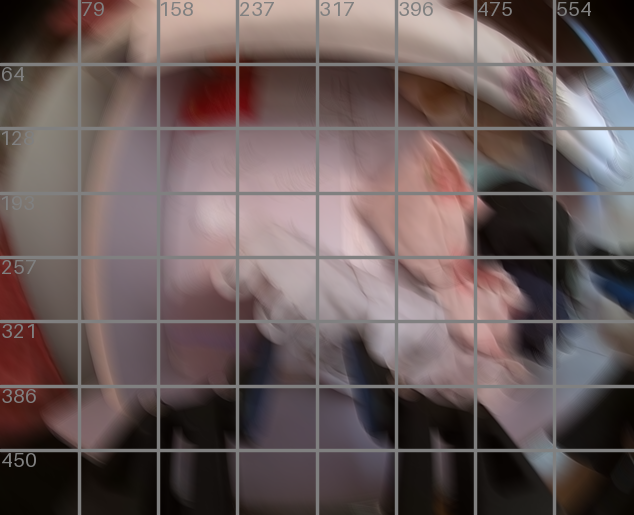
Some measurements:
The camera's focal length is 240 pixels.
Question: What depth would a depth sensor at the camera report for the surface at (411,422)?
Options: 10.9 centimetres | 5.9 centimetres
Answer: 5.9 centimetres

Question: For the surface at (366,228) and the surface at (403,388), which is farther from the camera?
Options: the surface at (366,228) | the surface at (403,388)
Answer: the surface at (366,228)

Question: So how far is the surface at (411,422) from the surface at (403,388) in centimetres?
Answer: 1.6 centimetres.

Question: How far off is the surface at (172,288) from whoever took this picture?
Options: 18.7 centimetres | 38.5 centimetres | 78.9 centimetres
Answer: 18.7 centimetres

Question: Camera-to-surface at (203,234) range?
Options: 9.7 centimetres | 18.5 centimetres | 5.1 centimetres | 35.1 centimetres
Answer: 18.5 centimetres

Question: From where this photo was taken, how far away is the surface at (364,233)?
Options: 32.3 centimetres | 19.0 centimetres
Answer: 19.0 centimetres

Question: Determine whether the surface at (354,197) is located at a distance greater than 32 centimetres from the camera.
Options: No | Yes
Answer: No

